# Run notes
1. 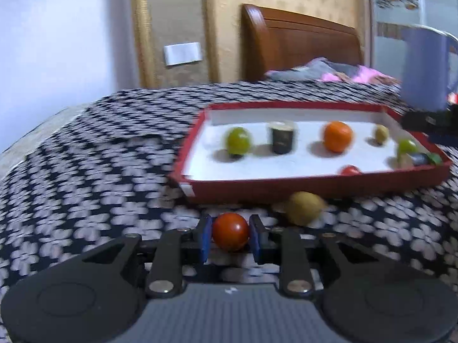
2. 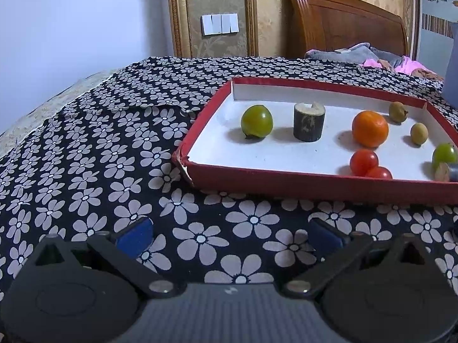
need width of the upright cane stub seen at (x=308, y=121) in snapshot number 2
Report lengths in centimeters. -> 3.3 centimeters
